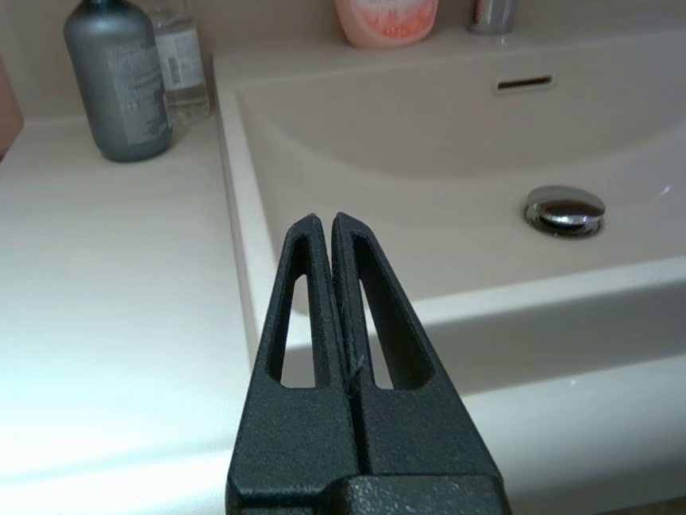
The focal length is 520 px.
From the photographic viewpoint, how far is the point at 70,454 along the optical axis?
232mm

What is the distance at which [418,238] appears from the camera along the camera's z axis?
0.471 meters

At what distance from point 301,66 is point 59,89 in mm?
269

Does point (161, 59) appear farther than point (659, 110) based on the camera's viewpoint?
No

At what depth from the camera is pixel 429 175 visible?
552mm

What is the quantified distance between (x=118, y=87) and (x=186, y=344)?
250mm

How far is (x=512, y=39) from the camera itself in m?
0.558

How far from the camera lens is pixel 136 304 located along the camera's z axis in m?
0.315

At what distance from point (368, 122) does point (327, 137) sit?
1.69 inches

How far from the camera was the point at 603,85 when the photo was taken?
0.564m

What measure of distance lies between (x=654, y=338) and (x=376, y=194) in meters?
0.295

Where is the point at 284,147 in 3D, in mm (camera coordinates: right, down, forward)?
(-58, -107, 497)

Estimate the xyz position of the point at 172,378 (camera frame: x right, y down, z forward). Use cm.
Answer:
(-9.3, 6.6, 27.1)

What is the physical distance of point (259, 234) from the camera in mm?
277

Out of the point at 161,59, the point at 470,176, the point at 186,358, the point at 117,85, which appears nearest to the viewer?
the point at 186,358

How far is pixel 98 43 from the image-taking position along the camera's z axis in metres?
0.390

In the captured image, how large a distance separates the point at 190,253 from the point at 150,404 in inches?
4.97

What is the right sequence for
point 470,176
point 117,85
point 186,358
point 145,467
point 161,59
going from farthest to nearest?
point 470,176, point 161,59, point 117,85, point 186,358, point 145,467

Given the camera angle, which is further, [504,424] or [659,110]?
[659,110]

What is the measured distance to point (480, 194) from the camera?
546 millimetres

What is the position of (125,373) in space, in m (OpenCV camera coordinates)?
(-0.121, 0.065, 0.272)

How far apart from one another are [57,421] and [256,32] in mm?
461
